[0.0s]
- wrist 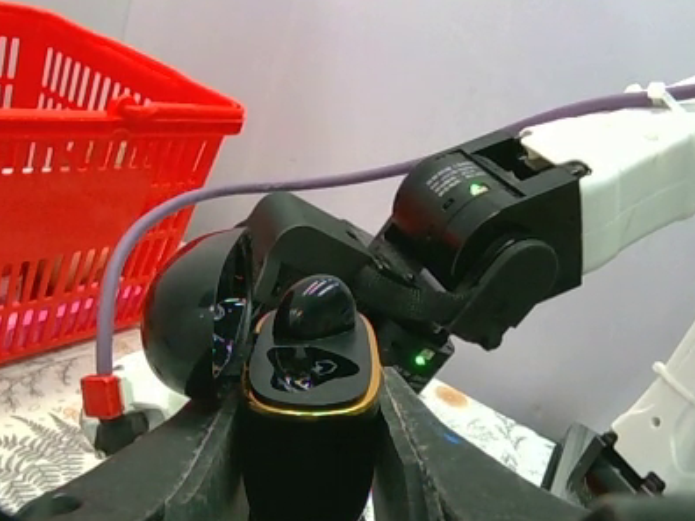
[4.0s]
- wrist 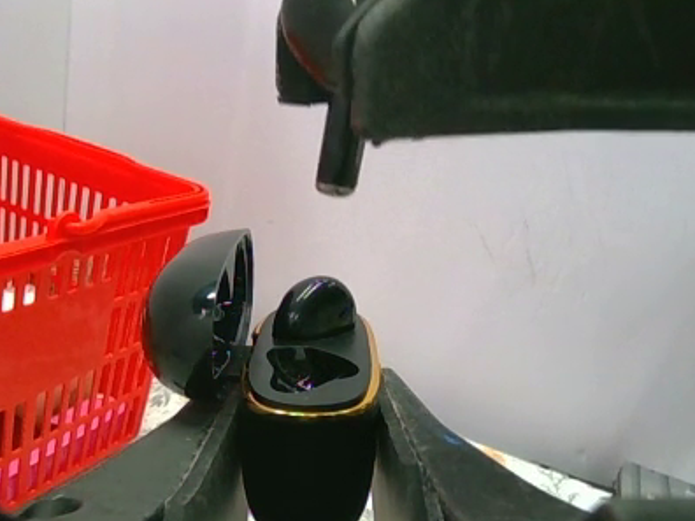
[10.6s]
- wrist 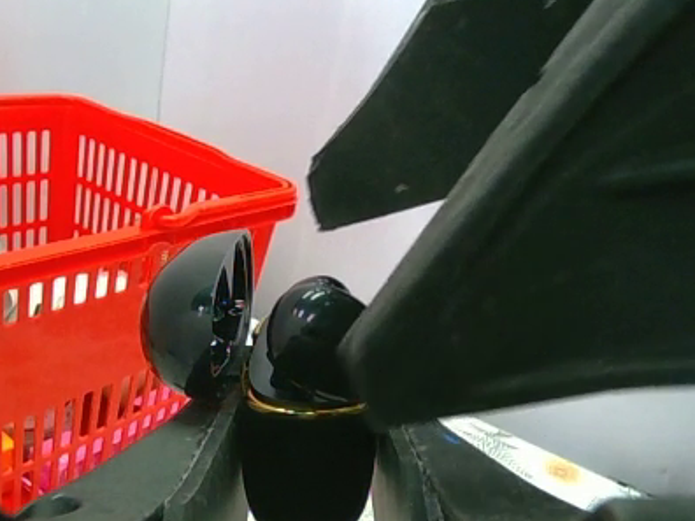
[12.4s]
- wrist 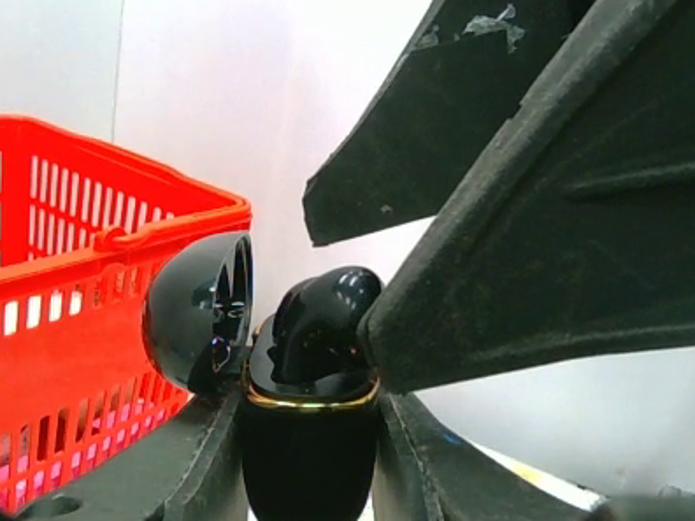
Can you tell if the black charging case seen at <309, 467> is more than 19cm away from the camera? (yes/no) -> no
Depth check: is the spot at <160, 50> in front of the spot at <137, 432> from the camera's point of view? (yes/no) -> no
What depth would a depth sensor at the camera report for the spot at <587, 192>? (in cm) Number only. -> 9.1
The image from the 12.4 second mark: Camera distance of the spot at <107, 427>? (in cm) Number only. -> 52.4
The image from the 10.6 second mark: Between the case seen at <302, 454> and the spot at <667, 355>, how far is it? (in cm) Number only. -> 5.1
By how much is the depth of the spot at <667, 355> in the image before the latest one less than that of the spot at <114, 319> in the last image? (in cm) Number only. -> 39.7
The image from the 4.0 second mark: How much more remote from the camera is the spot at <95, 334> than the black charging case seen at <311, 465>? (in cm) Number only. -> 38.1
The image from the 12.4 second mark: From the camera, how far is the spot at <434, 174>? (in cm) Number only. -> 18.4
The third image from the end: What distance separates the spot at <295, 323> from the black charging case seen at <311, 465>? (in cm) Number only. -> 2.8
